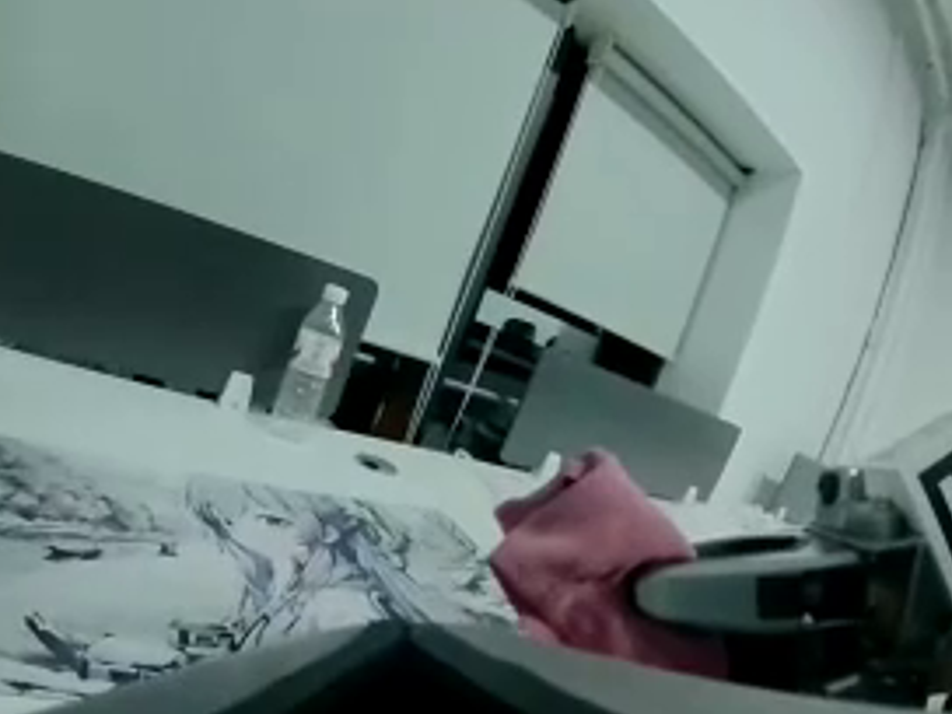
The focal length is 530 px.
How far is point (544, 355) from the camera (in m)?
0.98
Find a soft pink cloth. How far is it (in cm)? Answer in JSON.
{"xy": [572, 551], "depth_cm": 22.8}
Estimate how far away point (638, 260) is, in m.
1.39
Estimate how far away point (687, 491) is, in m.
1.33
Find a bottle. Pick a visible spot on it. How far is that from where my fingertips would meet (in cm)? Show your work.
Where the fingertips would meet: pixel (438, 616), depth ≈ 11.0 cm
Bottle: pixel (316, 355), depth ≈ 72.3 cm
Forward = object depth − fingertip depth = 72.3 − 11.0 = 61.3 cm
Right of the fingertips ≈ -12.6 cm
Down from the fingertips ≈ -7.8 cm
Distance = √(forward² + right² + down²) = √(61.3² + (-12.6)² + (-7.8)²) = 63.1 cm
